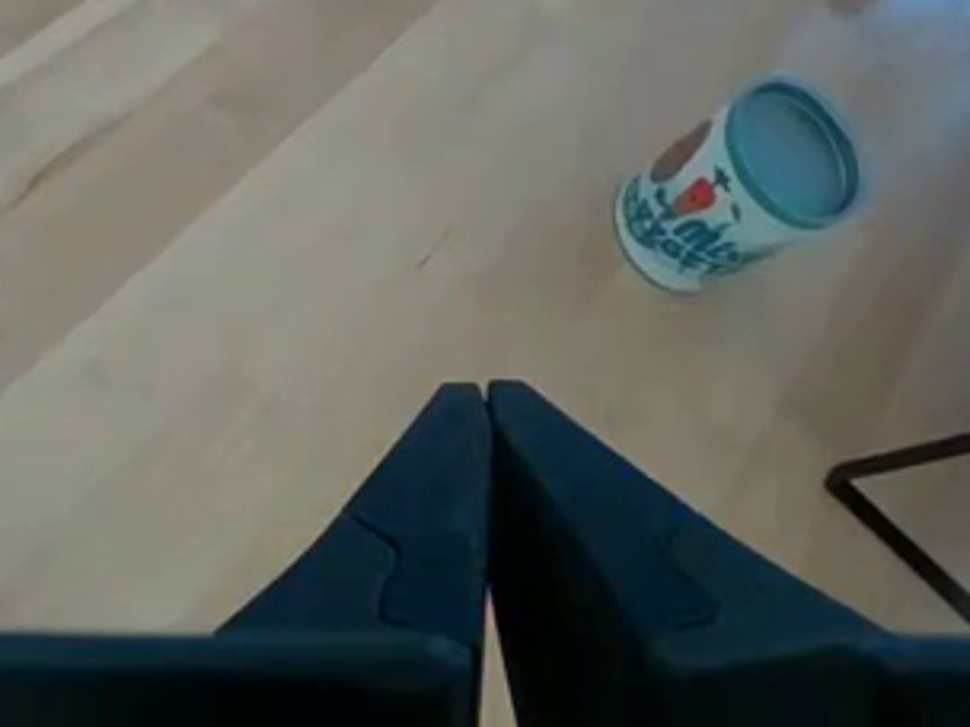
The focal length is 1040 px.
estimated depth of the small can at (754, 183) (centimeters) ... 39.9
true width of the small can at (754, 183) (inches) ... 2.3
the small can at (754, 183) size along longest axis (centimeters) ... 10.3
